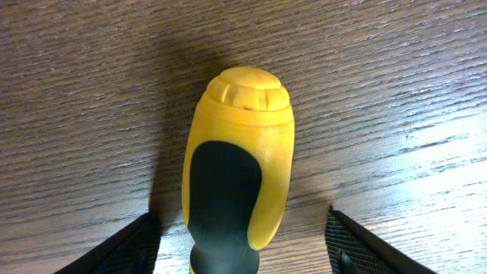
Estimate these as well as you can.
The Euclidean distance from the gripper fingertips to the yellow-and-black tool handle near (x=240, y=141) is 0.052 m.
